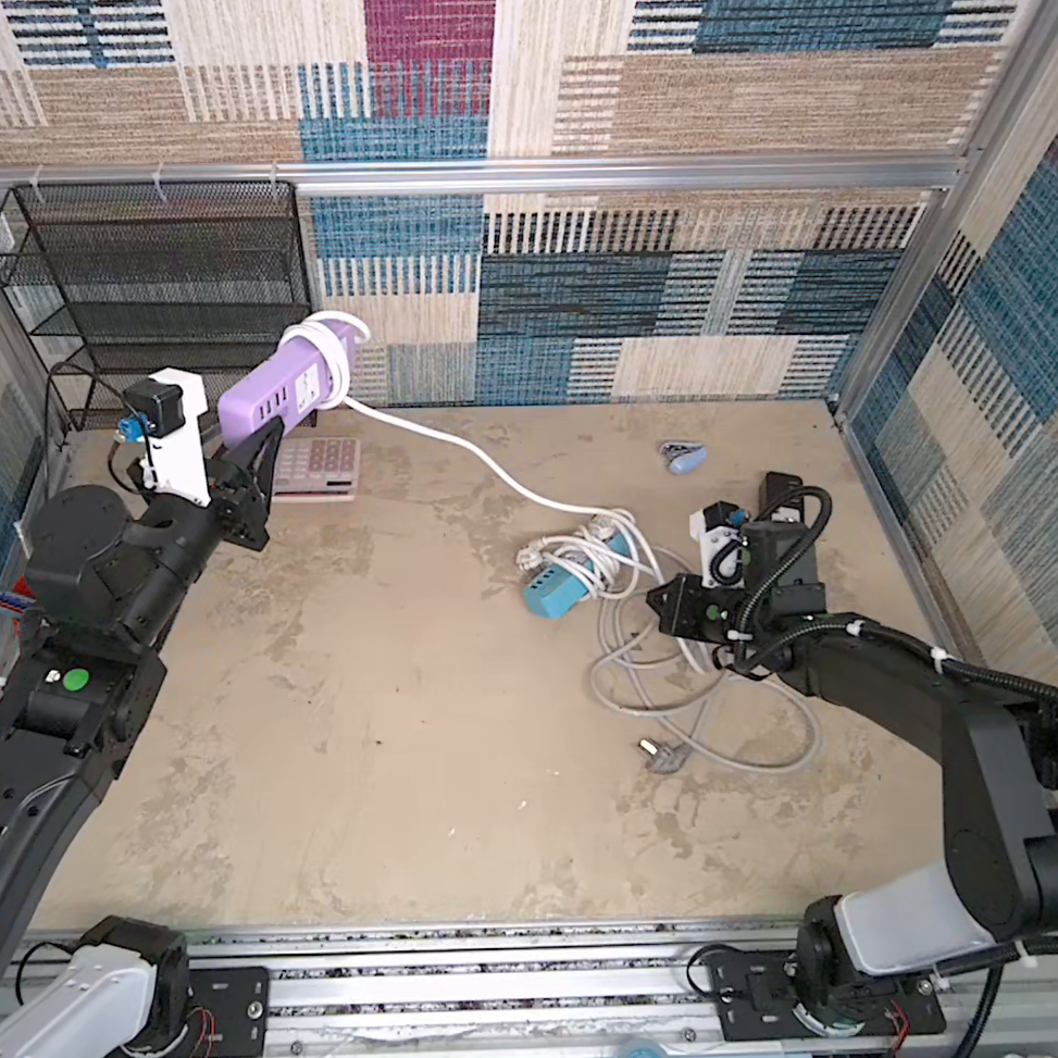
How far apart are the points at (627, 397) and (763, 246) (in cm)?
29.1
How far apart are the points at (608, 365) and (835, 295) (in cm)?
31.5
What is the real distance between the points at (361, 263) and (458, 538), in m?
0.383
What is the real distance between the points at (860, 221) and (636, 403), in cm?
37.5
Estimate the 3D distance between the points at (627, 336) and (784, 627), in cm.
58.4
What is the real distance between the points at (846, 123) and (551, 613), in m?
0.652
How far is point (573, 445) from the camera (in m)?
1.196
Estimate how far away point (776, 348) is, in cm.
119.8
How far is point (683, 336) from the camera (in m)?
1.182
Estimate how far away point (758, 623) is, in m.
0.731
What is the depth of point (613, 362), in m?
1.216
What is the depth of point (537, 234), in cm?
105.1
